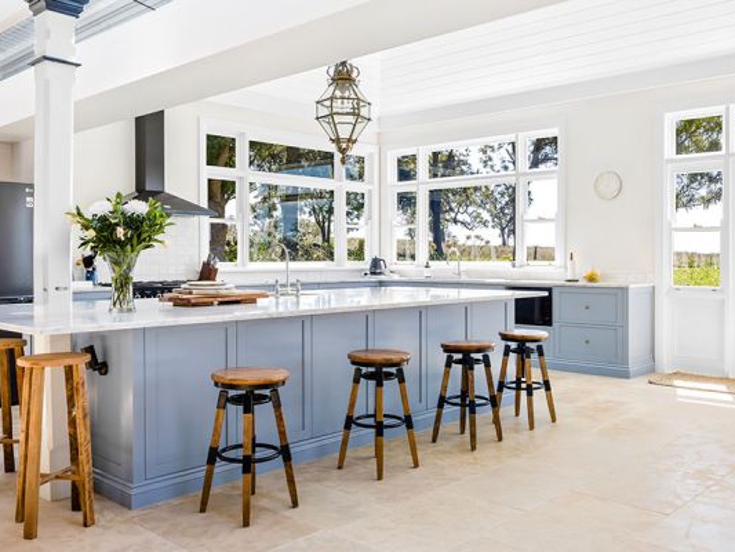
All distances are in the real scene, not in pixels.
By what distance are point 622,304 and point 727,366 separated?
1.18m

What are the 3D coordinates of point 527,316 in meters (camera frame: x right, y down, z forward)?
(1.73, 0.44, 7.58)

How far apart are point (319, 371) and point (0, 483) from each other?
1813 millimetres

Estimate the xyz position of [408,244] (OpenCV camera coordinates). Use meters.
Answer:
(0.57, -0.43, 9.60)

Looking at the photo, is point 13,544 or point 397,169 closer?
point 13,544

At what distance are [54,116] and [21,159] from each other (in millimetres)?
3515

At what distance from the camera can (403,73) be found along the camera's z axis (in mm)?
8604

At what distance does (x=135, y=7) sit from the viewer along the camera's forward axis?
15.6 ft

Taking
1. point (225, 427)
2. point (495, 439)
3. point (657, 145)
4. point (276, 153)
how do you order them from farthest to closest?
1. point (276, 153)
2. point (657, 145)
3. point (495, 439)
4. point (225, 427)

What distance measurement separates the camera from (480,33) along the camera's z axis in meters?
7.50

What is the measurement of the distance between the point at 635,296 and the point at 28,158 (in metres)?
6.12

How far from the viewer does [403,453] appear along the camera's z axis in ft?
13.9

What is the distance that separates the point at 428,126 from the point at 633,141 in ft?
8.98

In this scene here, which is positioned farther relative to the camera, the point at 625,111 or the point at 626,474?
the point at 625,111

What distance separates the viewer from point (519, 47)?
292 inches

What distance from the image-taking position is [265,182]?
8.35 metres

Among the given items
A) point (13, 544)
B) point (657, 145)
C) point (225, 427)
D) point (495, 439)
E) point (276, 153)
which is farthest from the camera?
point (276, 153)

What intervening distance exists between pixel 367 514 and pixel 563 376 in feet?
13.9

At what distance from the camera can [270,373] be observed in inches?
131

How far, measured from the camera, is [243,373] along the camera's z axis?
130 inches

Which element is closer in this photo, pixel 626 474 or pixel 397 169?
pixel 626 474

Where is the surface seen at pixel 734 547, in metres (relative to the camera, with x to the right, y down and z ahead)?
(1.48, 1.09, 2.83)

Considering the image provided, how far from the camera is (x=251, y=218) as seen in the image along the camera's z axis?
322 inches
